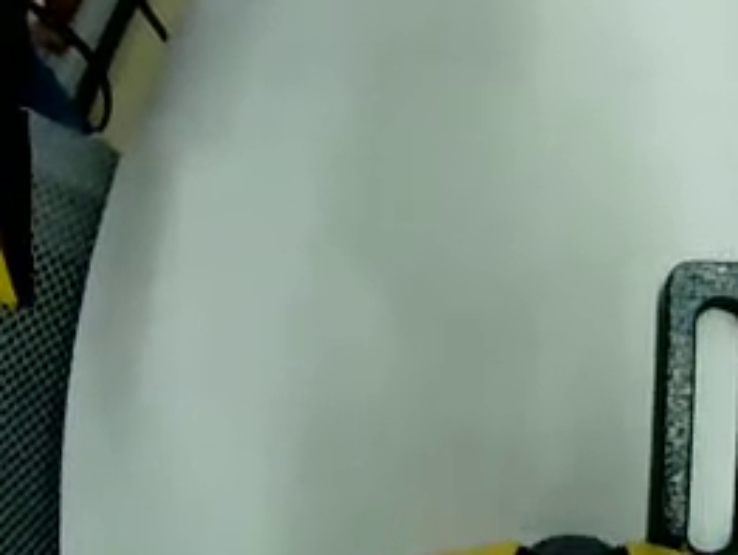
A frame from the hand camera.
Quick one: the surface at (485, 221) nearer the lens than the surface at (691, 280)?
No
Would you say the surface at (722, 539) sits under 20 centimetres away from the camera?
Yes
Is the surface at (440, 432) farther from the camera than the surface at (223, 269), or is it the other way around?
The surface at (223, 269)
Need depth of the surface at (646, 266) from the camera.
13.4 centimetres
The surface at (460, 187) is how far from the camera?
15.6 centimetres
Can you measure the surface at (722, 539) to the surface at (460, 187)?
11.1 centimetres
